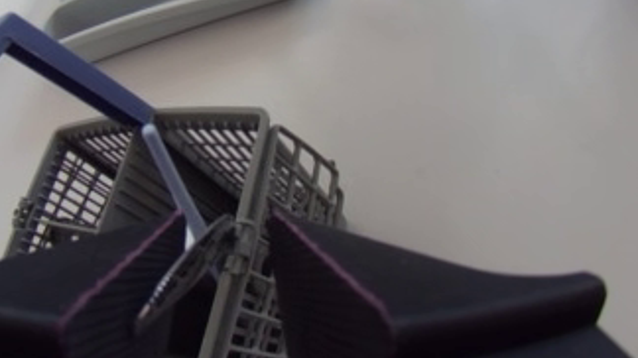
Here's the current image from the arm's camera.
Depth to the spot at <477, 170>, please. Answer in m. Digits only.

0.259

Please compute the straight-line distance between the spot at <394, 219> and the basket seen at <97, 158>. Answer in m. Digits only.

0.186

Compute the depth of the basket seen at <97, 158> in camera coordinates. Answer in m. Digits only.

0.254

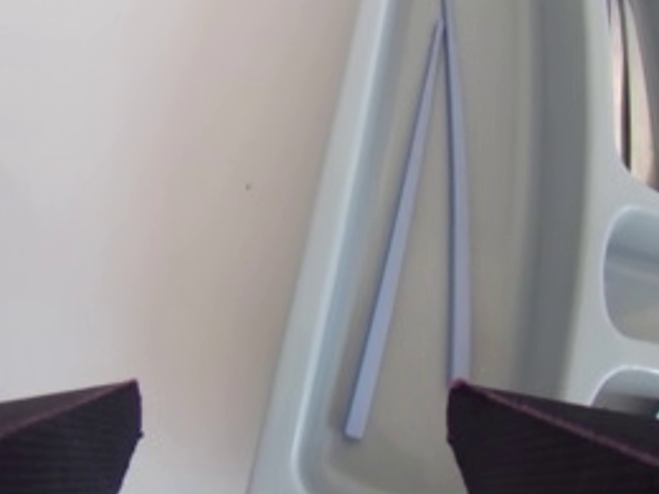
Depth to the organizer seen at <351, 153>, please. Answer in m. Digits only.

0.170

Please compute the straight-line distance between the organizer seen at <351, 153> and the spot at <11, 158>. Answer in m. Digits only.

0.151

Compute the depth of the spot at <513, 426> in camera coordinates. Answer in m. Digits only.

0.083

